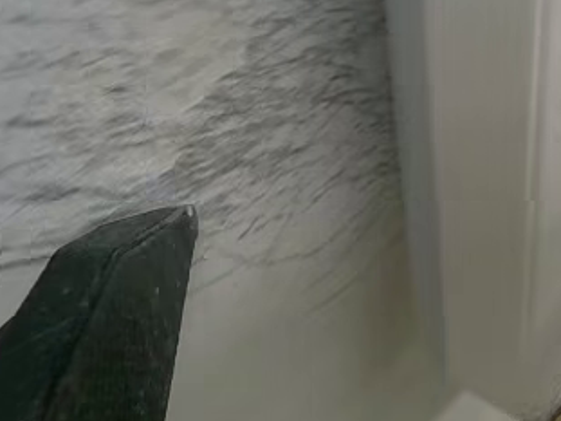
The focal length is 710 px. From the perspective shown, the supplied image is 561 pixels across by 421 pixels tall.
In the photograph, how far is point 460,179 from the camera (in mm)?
106

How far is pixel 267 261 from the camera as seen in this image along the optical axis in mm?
125

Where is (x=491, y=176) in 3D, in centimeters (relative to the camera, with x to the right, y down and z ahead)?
(3.1, -0.5, 10.3)

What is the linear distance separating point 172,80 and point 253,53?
0.013 metres

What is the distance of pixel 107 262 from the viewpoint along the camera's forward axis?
0.079 metres

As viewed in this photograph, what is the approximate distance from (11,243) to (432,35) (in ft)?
0.195

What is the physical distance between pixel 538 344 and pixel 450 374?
0.068ft

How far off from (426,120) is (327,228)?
0.115 ft

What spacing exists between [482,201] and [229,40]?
0.145 ft

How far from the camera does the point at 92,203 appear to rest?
98 millimetres

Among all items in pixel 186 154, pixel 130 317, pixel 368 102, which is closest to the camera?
pixel 130 317

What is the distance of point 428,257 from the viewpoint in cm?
12.6

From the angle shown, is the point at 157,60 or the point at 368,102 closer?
the point at 157,60

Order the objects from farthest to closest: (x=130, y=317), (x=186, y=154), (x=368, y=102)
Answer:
(x=368, y=102) → (x=186, y=154) → (x=130, y=317)

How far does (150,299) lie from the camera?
0.086m

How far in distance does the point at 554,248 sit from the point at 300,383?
2.38 inches

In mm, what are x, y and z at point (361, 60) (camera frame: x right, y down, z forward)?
(13, -25, 117)

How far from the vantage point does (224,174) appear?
10.9cm

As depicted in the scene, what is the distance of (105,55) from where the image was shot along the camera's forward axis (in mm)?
88

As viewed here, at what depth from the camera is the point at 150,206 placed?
0.340 feet

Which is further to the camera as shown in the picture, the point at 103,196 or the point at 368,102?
the point at 368,102

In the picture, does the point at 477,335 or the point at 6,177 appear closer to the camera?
the point at 6,177

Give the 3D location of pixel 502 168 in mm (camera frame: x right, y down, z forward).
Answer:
(32, -6, 100)
